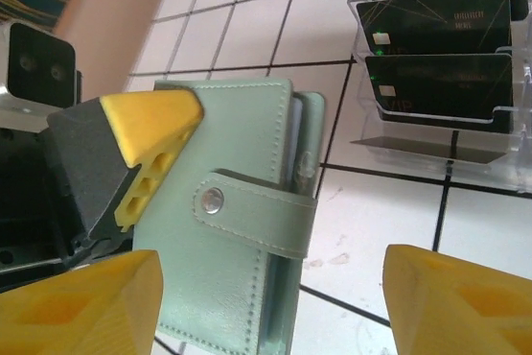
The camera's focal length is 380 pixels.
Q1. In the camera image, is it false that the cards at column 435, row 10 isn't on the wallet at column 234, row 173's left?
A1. no

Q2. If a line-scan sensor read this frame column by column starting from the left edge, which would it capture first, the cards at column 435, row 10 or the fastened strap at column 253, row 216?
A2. the fastened strap

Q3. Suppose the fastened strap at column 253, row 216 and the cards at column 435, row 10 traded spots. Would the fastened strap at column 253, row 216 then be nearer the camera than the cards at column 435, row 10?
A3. no

